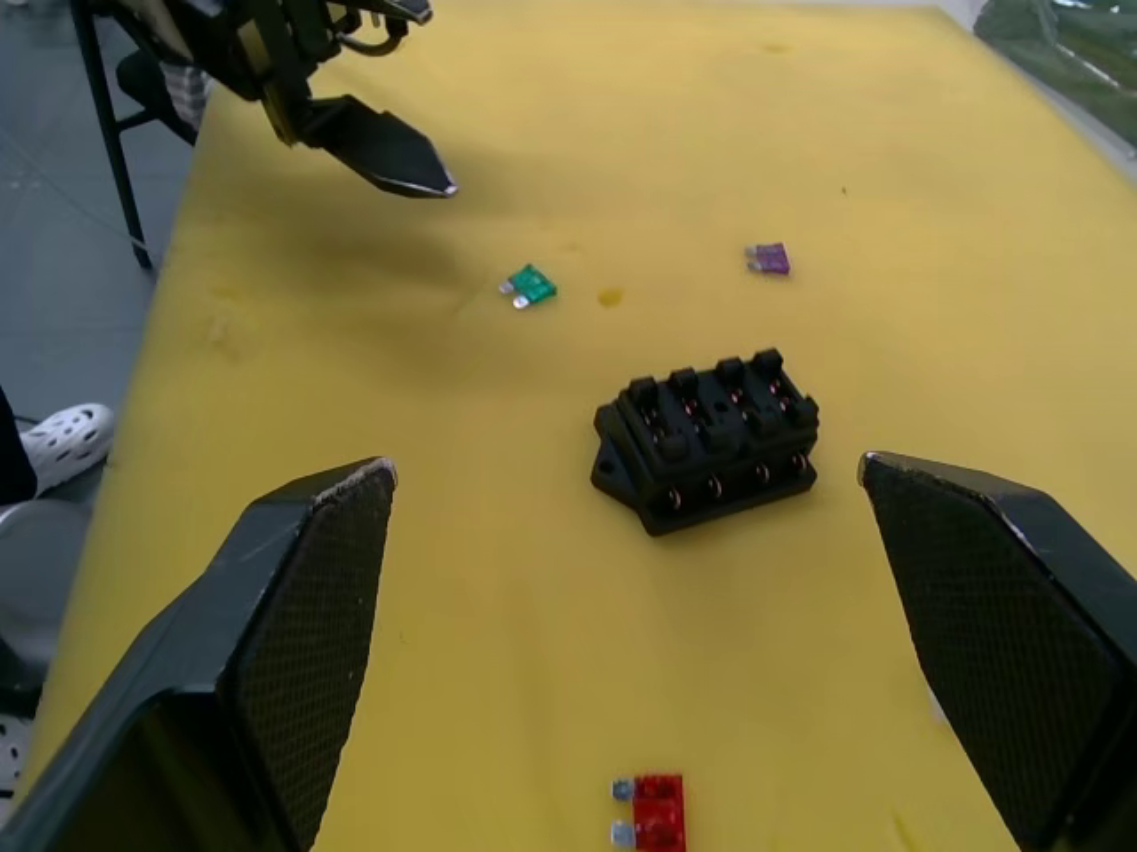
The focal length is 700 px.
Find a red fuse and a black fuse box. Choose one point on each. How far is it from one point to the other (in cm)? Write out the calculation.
Red fuse: at (658, 788), depth ~ 17.4 cm
Black fuse box: at (704, 444), depth ~ 21.6 cm
Offset across the image ~ 8.7 cm
Depth offset = 21.6 - 17.4 = 4.2 cm
Total distance = sqrt(offset across the image**2 + depth offset**2) = sqrt(8.7**2 + 4.2**2) = 9.7 cm
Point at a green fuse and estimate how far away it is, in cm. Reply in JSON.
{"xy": [530, 284], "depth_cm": 28.7}
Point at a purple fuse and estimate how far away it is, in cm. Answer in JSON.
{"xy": [768, 258], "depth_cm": 30.8}
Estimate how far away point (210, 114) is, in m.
0.34
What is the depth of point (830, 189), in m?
0.35
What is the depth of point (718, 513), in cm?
22.4
